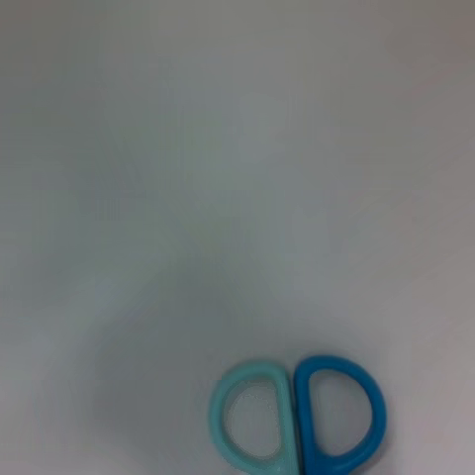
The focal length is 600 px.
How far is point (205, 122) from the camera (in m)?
0.200
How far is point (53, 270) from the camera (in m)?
0.198
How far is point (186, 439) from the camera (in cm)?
19.3
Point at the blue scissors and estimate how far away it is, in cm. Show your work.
Pixel: (284, 460)
Edges: (209, 415), (386, 415)
Span in pixels = 386 - 209 = 177 px
Actual span ≈ 5.4 cm
Depth = focal length × actual span / span in pixels = 600 × 5.4 / 177 = 18.3 cm
